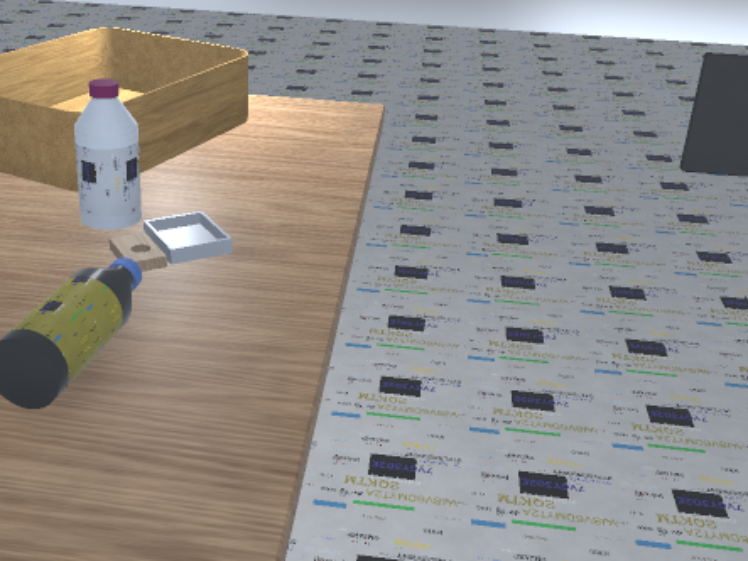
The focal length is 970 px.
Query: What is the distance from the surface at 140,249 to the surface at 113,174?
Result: Approximately 8.9cm
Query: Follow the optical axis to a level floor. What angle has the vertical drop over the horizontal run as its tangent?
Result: Approximately 27°
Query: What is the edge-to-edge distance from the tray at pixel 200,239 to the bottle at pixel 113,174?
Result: Approximately 2.7cm
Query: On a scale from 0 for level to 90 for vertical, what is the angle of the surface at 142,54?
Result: Approximately 90°
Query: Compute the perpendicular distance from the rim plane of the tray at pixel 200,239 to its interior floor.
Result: Approximately 1.3cm
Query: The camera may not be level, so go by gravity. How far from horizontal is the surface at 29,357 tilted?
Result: Approximately 90°
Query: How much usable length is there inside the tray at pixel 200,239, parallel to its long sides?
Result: Approximately 7.0cm
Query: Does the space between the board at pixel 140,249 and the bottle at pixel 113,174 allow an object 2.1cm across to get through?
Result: Yes
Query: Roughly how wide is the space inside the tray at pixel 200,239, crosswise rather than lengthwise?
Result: Approximately 5.9cm
